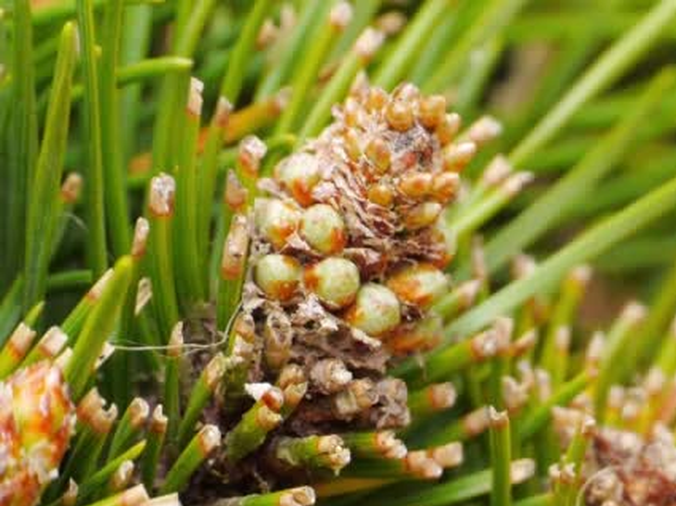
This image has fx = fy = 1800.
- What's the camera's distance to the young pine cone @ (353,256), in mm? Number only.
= 129
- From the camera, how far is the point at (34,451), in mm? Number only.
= 117
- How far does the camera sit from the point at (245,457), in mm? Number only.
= 135
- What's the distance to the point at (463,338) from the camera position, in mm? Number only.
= 145
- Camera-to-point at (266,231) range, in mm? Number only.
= 131
